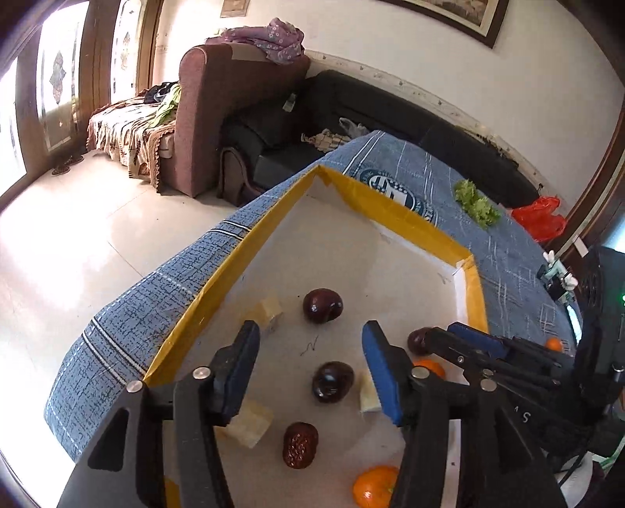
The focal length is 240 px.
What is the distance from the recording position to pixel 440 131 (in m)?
1.178

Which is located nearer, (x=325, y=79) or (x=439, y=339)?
(x=439, y=339)

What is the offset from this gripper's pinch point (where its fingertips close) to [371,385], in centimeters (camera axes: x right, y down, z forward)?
(4.0, 4.6, 0.9)

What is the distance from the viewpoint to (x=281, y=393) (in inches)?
5.53

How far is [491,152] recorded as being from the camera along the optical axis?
3.686 ft

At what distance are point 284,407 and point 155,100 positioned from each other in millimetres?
2379

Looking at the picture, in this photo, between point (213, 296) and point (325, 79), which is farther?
point (325, 79)

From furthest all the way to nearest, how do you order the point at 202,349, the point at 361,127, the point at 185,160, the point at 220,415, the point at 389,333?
the point at 361,127
the point at 185,160
the point at 389,333
the point at 202,349
the point at 220,415

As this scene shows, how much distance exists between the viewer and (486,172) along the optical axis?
117.1 cm

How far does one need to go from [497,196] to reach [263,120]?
1521 mm

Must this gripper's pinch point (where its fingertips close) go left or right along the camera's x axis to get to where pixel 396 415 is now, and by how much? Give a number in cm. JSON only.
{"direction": "right", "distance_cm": 2.8}

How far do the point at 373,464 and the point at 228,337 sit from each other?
0.139 meters

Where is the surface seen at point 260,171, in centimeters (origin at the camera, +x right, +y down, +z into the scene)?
(-26.0, -46.5, 114.6)

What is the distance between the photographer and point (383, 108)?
124.3cm

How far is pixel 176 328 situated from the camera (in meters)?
0.108

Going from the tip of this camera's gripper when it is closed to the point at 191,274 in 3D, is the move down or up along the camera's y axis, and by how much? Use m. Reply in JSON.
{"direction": "up", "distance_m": 0.026}

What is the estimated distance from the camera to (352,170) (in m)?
0.376

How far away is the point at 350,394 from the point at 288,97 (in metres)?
1.677

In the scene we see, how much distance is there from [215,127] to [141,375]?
1306 mm

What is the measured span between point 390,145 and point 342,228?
416mm

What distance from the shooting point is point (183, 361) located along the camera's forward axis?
0.408 feet

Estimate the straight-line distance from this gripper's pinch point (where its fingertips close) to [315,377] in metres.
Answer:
0.039

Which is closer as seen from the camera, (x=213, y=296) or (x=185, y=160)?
(x=213, y=296)

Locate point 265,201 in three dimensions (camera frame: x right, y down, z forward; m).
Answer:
(-0.053, -0.071, 0.268)

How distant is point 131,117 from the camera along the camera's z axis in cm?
116.4

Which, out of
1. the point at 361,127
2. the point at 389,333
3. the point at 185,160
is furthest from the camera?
the point at 361,127

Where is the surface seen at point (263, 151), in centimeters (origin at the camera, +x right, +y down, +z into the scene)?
(-24.0, -56.1, 110.6)
